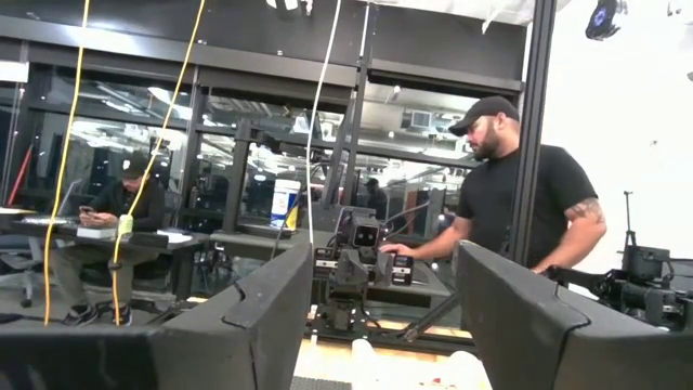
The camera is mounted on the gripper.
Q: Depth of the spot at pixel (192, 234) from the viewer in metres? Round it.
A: Around 2.6 m.
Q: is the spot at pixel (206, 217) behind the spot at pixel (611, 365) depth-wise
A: Yes.
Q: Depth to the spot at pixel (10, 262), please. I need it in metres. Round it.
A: Around 3.0 m.
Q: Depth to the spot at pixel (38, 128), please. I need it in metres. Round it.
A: Around 3.0 m.
